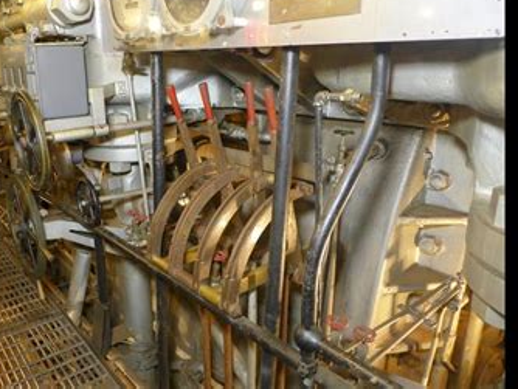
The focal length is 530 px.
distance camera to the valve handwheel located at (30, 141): 7.5 feet
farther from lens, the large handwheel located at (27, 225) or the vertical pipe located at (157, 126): the large handwheel
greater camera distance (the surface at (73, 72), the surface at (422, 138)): the surface at (73, 72)
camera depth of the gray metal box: 7.1 feet
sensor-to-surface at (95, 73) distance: 7.6 feet
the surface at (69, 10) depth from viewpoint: 7.0 feet
